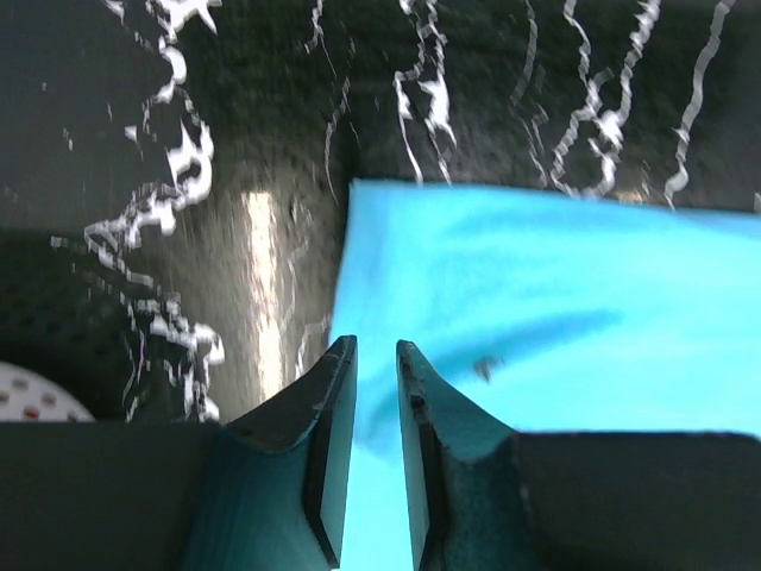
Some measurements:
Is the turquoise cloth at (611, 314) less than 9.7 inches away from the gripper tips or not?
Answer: yes
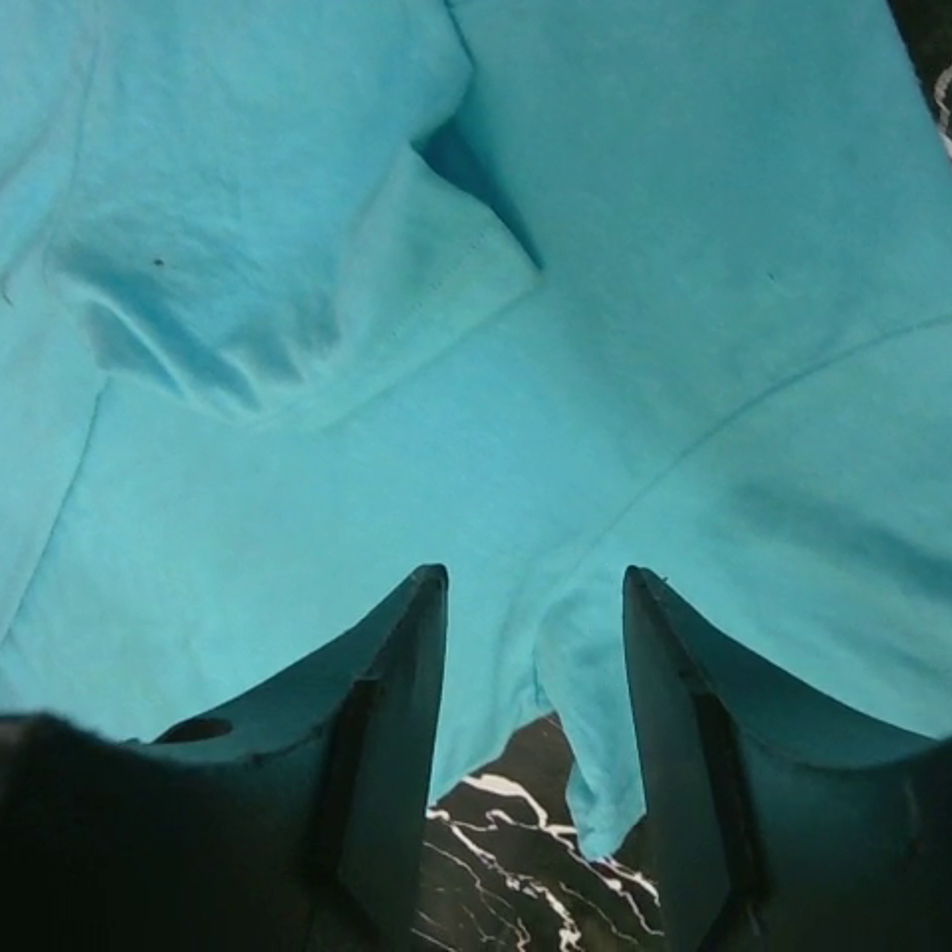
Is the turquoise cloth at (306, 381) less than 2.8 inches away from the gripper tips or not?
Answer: no
